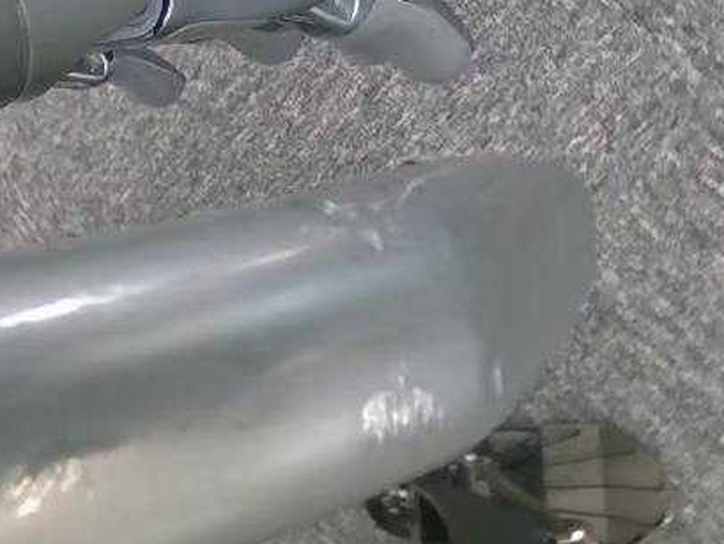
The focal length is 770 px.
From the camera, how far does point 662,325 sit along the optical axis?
0.63 metres

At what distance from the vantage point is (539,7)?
63.9cm

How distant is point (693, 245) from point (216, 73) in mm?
448

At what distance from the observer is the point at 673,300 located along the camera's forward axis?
62.3cm

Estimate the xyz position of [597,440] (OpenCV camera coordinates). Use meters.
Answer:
(0.182, 0.131, 0.632)

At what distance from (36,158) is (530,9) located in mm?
541

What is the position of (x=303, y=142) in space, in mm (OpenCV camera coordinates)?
(-56, -121, 714)

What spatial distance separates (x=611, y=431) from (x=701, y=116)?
9.92 inches

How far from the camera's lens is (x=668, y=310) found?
624mm

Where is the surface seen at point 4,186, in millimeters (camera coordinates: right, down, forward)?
(-412, -98, 839)

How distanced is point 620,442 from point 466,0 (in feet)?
1.25

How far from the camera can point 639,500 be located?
627 millimetres

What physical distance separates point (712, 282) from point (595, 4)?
234mm

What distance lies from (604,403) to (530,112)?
0.24m

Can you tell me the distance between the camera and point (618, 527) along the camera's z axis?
62.9 cm

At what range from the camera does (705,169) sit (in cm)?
60.8

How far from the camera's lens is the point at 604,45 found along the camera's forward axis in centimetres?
62.4

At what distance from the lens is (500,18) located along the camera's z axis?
64.9 centimetres
